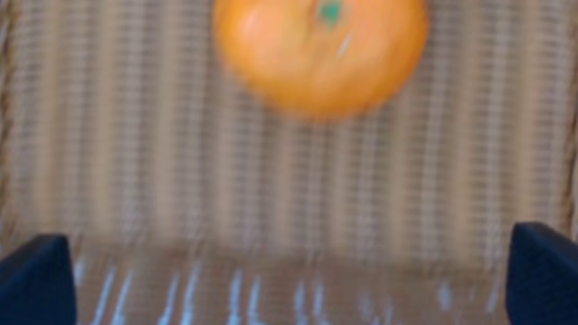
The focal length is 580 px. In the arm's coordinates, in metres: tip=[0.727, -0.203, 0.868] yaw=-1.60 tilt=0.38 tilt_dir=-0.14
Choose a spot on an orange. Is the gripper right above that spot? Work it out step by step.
Orange: at (321, 20)
Going straight down, the gripper lands at: (268, 180)
Gap right in the picture ≈ 0.015 m
Gap up in the picture ≈ 0.059 m
Picture right, in the arm's axes = (cos(yaw), sin(yaw)) = (cos(-1.60), sin(-1.60)) = (-0.029, -1.000)
Picture up, in the arm's axes = (-sin(yaw), cos(yaw)) = (1.000, -0.029)
Move = gap right · picture right + gap up · picture up = 0.015 · (-0.029, -1.000) + 0.059 · (1.000, -0.029) = (0.059, -0.017) m
Target = tip + move = (0.727, -0.203) + (0.059, -0.017) = (0.786, -0.220) m
Length of the move = √(0.059² + (-0.017)²) = 0.061 m
Lined up (within 0.02 m)? 0.061 ≥ 0.02, so no
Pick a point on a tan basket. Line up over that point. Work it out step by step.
Tan basket: at (219, 217)
Going straight down, the gripper lands at: (268, 180)
Gap right in the picture ≈ -0.021 m
Gap up in the picture ≈ -0.015 m
Picture right, in the arm's axes = (cos(yaw), sin(yaw)) = (cos(-1.60), sin(-1.60)) = (-0.029, -1.000)
Picture up, in the arm's axes = (-sin(yaw), cos(yaw)) = (1.000, -0.029)
Move = gap right · picture right + gap up · picture up = -0.021 · (-0.029, -1.000) + (-0.015) · (1.000, -0.029) = (-0.014, 0.021) m
Target = tip + move = (0.727, -0.203) + (-0.014, 0.021) = (0.713, -0.182) m
Length of the move = √((-0.014)² + 0.021²) = 0.025 m
Lined up before moving (within 0.02 m)? 0.025 ≥ 0.02, so no
